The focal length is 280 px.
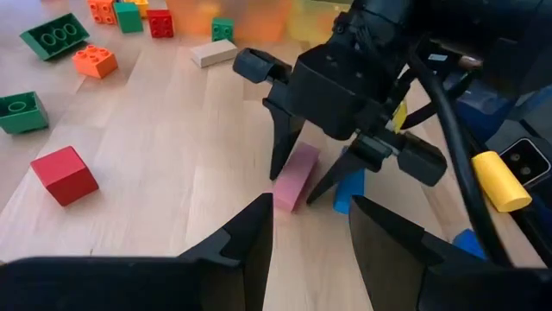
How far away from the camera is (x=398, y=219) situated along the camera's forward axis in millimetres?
80

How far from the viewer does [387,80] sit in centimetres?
17.6

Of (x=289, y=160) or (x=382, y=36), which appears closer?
(x=382, y=36)

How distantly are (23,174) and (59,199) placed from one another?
5.5 centimetres

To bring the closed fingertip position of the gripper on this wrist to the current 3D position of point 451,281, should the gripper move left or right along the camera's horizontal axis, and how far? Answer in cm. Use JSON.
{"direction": "right", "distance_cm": 2.0}

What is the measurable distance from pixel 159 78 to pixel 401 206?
320 millimetres

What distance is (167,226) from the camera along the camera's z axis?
0.749ft

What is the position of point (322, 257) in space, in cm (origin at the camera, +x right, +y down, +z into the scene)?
(3.6, 8.2, 23.1)

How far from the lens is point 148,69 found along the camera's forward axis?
0.359 metres

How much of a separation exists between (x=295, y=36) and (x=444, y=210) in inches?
13.64

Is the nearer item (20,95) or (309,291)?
(309,291)

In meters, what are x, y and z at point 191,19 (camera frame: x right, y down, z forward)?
(-0.130, -0.208, 0.416)

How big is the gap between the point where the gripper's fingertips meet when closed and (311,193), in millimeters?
145

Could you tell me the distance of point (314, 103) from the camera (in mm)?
167

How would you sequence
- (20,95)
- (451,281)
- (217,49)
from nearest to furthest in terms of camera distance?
(451,281)
(20,95)
(217,49)

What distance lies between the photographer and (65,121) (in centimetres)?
28.4

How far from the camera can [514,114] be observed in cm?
104.5

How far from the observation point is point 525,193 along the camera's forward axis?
0.274 metres

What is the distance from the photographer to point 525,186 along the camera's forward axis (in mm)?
285

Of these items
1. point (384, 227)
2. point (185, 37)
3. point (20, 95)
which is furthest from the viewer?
point (185, 37)

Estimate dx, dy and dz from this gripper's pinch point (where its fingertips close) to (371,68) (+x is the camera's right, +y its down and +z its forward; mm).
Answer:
(49, -76, 67)

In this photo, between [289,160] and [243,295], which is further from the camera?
[289,160]

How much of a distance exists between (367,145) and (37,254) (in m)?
0.257

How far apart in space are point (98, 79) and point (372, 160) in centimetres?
32.6

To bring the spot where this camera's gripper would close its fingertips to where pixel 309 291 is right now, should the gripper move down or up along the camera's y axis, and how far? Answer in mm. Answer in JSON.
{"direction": "down", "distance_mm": 82}

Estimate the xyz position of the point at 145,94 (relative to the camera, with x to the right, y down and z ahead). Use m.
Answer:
(-0.157, -0.075, 0.327)

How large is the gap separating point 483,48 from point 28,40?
0.441 metres
